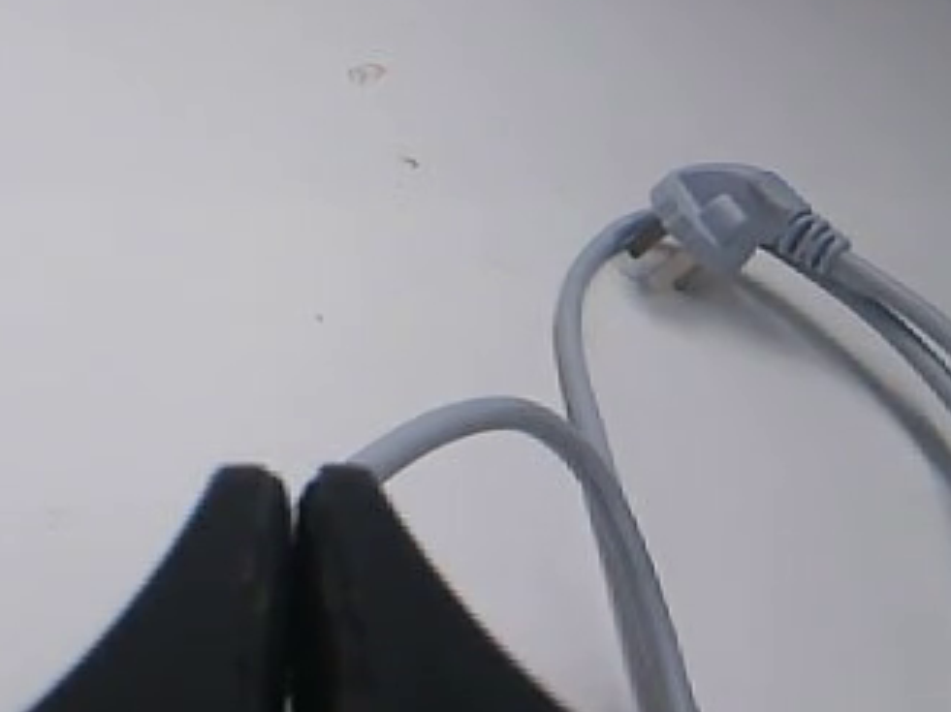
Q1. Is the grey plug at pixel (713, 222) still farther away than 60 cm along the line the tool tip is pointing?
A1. No.

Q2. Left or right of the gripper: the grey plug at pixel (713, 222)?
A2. right

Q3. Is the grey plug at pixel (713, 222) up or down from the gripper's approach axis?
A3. Down.

